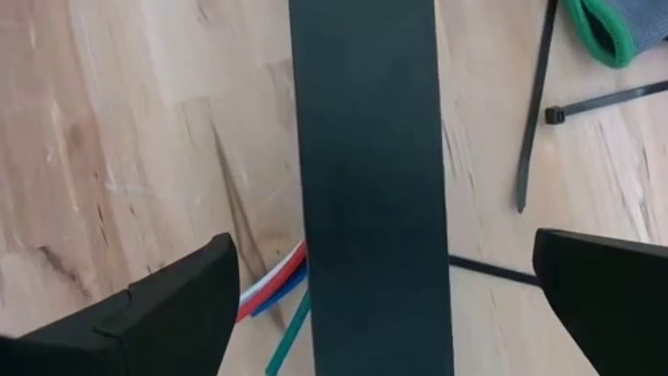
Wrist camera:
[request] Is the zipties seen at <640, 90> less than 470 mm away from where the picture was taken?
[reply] yep
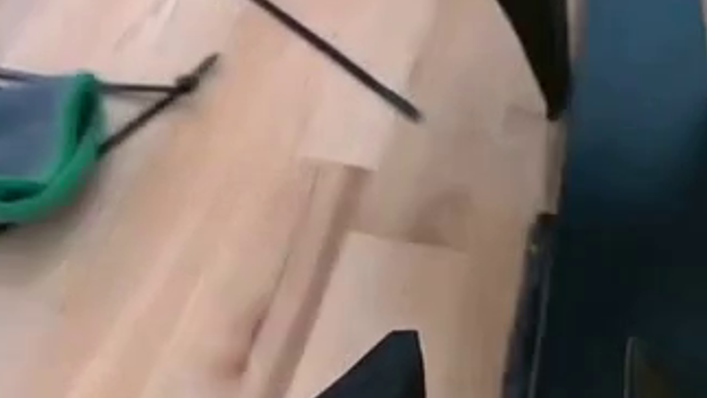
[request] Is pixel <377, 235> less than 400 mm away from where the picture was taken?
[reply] yep
